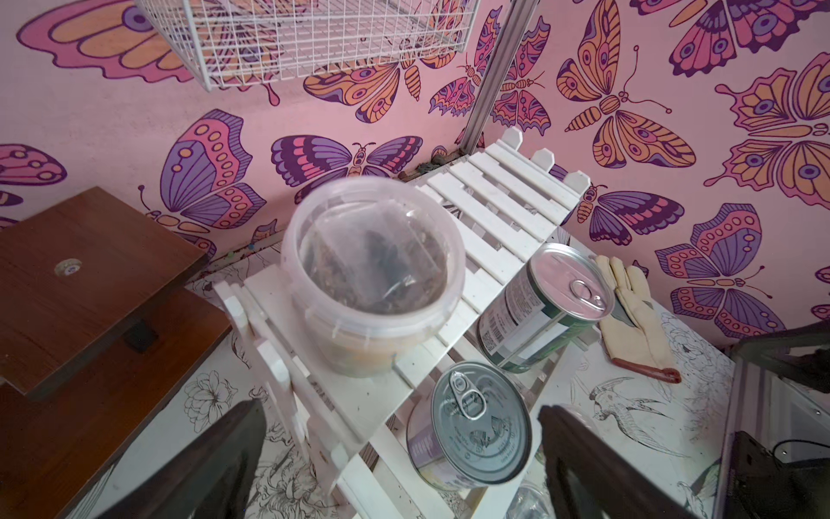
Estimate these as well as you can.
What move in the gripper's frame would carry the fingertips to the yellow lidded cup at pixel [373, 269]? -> left: 1.0 cm, up: 3.8 cm and forward: 2.6 cm
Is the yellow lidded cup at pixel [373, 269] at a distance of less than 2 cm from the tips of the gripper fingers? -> no
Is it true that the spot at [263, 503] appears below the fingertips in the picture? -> yes
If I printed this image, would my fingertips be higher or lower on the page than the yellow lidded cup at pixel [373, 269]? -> lower
